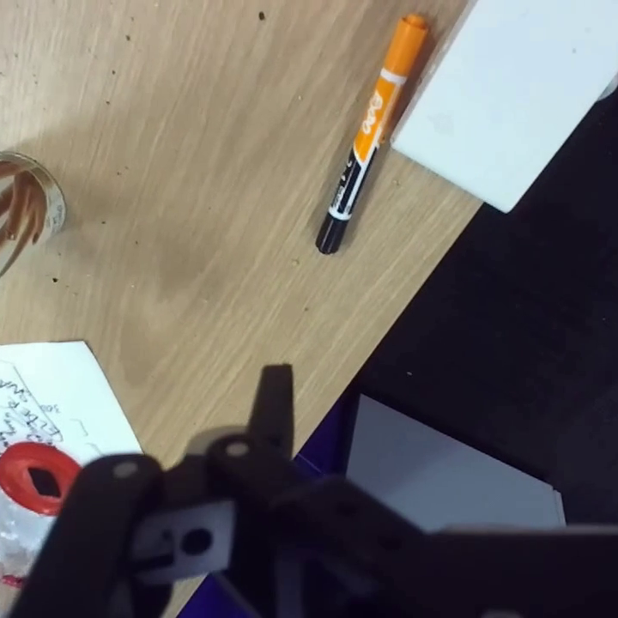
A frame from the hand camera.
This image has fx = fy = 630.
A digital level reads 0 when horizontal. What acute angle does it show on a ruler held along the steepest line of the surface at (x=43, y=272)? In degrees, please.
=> 0
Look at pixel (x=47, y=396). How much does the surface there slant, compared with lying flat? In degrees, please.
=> 0
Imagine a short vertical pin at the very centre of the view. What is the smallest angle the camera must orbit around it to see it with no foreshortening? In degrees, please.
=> 54
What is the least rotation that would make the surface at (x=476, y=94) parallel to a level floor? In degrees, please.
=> 4
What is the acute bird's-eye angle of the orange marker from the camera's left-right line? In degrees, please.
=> 72
